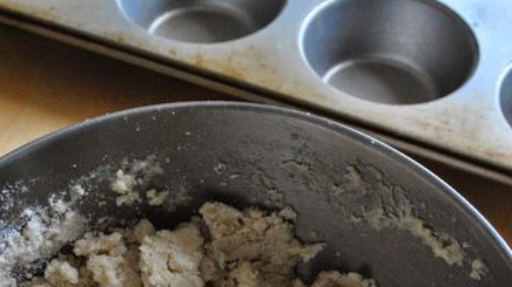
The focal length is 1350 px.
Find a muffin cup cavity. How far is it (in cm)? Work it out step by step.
Pixel: (388, 47)
Edges: (302, 35), (476, 59)
Span in the image = sqrt((476 - 302)^2 + (59 - 35)^2) = 176 px
Real span ≈ 7.0 cm
Depth = focal length * real span / span in the image = 1350 * 7.0 / 176 = 53.7 cm
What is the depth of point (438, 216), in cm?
40.9
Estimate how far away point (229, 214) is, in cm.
43.8
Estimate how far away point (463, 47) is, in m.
0.519
